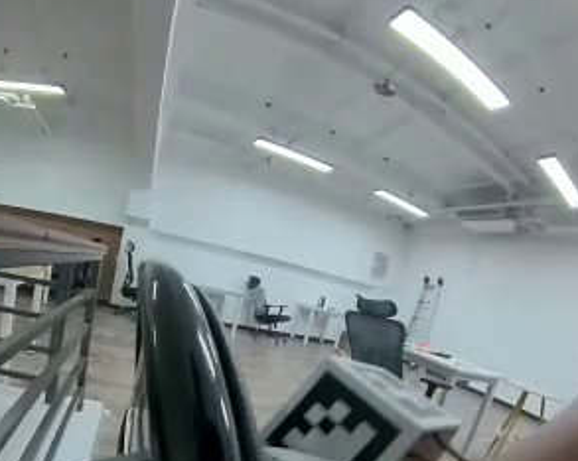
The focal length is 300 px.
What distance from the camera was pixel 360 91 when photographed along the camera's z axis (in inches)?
146.45

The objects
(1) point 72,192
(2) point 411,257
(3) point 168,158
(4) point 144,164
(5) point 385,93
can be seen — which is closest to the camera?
(5) point 385,93

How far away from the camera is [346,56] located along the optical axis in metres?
3.078

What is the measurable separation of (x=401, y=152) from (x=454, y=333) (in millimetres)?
3405

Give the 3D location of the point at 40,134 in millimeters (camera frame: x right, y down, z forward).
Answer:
(-3955, -1876, 3960)

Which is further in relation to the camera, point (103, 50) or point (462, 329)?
point (462, 329)

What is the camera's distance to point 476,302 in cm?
529.9

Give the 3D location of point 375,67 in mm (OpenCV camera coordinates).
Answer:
(967, -1751, 3233)

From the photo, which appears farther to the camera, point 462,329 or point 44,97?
point 462,329

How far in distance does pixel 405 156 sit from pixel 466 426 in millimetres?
3901

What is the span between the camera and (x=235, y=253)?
5444 millimetres

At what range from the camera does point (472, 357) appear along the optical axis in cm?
489.5

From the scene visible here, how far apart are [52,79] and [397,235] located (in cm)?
714.1

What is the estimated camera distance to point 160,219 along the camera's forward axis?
15.946 ft

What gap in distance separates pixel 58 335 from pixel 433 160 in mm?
5322

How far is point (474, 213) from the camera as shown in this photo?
17.482 ft

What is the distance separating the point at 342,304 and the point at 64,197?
574.6cm

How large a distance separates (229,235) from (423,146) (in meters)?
3.437

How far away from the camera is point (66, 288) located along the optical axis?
115.8 centimetres

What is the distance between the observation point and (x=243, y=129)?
475.0 centimetres

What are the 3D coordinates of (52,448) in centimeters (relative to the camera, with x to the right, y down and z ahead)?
(-79.6, 73.0, 62.4)

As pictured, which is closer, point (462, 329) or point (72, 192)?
point (72, 192)

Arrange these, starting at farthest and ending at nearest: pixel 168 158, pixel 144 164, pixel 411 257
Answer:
pixel 411 257, pixel 168 158, pixel 144 164
